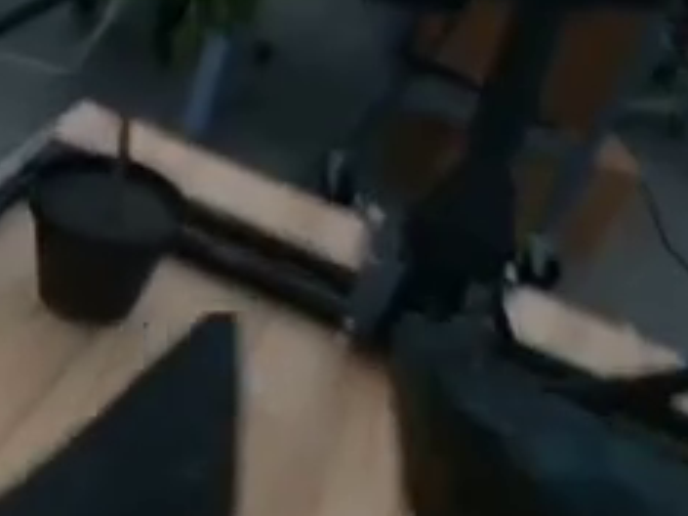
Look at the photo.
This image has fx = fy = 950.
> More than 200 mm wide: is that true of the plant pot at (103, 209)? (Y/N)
N.
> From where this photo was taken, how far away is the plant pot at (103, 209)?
Approx. 71.5 cm.
